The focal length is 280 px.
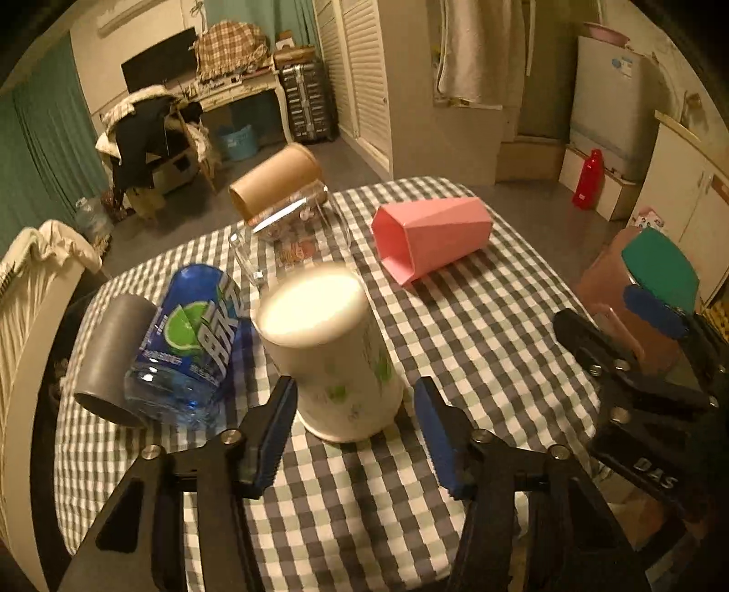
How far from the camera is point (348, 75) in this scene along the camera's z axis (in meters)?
1.28

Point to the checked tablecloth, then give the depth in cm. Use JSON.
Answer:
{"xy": [479, 346], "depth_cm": 19.2}

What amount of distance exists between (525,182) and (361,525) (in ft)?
6.01

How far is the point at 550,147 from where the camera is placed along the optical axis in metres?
1.16

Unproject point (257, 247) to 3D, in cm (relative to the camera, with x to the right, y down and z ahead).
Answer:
(-8.1, -5.3, 22.0)

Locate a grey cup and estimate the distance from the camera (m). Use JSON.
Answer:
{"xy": [114, 355], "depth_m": 0.150}

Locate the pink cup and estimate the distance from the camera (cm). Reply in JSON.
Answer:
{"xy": [433, 237], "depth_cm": 20.3}

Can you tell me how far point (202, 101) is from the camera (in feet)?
4.58

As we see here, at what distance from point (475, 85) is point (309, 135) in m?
1.44

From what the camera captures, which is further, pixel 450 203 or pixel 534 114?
pixel 534 114

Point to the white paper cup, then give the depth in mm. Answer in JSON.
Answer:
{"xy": [331, 351], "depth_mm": 116}

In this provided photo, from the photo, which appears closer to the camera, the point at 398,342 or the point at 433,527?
the point at 433,527

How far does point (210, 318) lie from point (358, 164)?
1.71 m

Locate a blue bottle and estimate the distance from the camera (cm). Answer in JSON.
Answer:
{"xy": [187, 346], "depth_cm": 14.9}

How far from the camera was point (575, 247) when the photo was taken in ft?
3.23

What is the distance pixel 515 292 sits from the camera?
21.7 centimetres

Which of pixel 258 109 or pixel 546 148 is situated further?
pixel 258 109

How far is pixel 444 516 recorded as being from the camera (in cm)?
12.5

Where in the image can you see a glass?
(292, 237)

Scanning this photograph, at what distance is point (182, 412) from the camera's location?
0.14 metres

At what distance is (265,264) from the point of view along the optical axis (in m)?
0.23

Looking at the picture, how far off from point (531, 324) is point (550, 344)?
0.077 feet

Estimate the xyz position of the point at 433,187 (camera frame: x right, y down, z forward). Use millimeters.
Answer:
(104, -164, 336)
